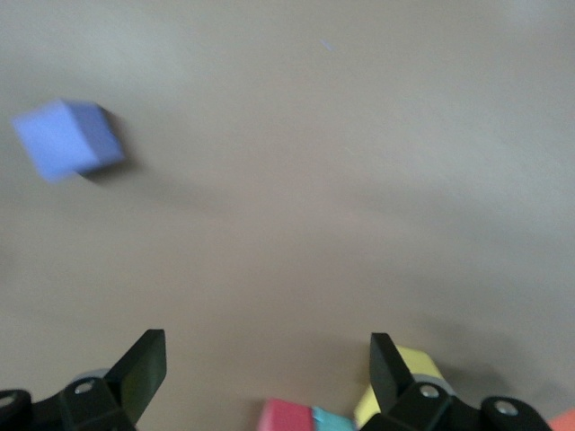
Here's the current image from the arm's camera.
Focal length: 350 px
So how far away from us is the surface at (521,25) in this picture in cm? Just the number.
37.0

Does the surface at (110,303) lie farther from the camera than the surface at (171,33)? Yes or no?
Yes.

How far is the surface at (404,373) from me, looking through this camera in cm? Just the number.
11.8

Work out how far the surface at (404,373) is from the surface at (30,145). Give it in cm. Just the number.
39.2

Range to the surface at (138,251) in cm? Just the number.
43.3

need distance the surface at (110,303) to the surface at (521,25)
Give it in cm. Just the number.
58.4

